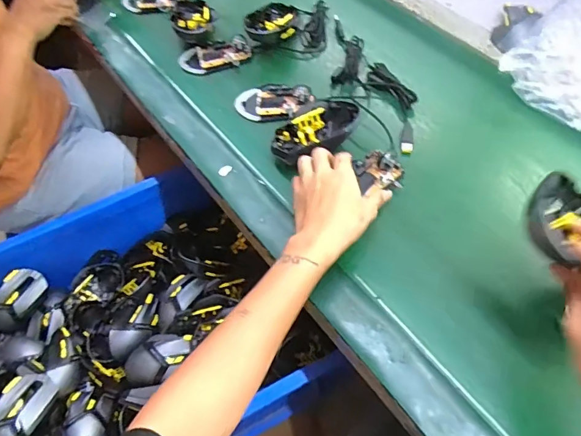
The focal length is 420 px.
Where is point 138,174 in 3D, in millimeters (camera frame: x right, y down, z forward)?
(-291, -83, 817)

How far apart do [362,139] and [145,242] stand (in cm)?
49.0

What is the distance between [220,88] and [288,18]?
0.158m

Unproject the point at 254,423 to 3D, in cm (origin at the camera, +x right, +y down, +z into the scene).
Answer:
(-5.8, 33.0, 67.3)

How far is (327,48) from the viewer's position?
663 millimetres

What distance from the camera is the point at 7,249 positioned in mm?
727

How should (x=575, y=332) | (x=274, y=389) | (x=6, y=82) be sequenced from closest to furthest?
(x=575, y=332) → (x=274, y=389) → (x=6, y=82)

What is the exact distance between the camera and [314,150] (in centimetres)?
49.7

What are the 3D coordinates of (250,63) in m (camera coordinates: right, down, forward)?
(-0.062, -0.238, 0.661)

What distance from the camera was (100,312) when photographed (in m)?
0.716

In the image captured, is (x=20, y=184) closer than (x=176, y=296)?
No

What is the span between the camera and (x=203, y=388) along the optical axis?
0.340 m

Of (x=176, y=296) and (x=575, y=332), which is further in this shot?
(x=176, y=296)

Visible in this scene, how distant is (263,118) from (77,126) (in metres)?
0.482

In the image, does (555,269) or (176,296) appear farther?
(176,296)

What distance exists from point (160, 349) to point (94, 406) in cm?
13.8

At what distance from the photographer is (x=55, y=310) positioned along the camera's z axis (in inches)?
29.64

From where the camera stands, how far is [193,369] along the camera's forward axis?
347mm

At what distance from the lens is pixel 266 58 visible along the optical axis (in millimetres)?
662

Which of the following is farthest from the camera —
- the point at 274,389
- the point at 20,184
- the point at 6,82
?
the point at 20,184

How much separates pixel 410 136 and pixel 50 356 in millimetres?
614

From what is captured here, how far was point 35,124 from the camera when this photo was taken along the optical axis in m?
0.775

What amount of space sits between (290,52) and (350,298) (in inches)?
15.98
